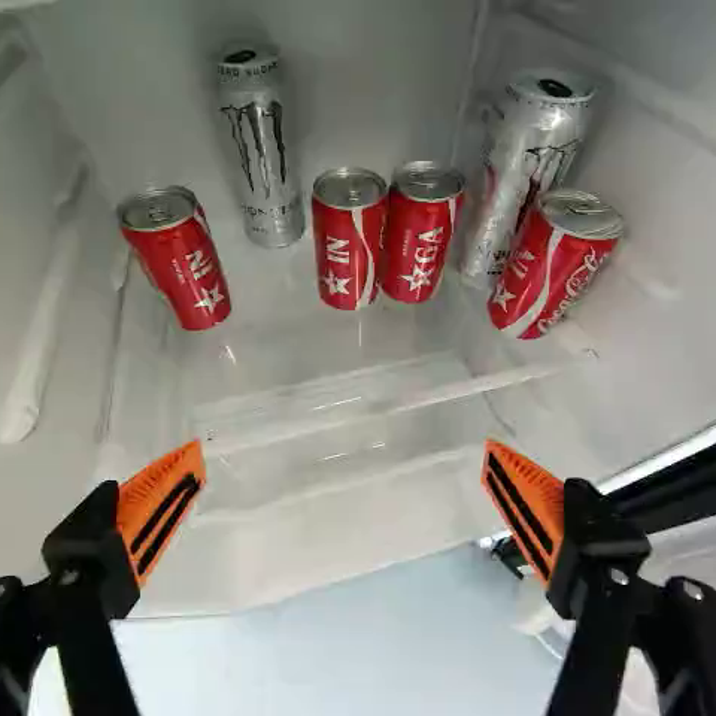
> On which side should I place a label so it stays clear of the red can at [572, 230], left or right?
left
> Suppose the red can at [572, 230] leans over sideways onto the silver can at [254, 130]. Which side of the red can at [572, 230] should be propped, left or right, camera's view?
left
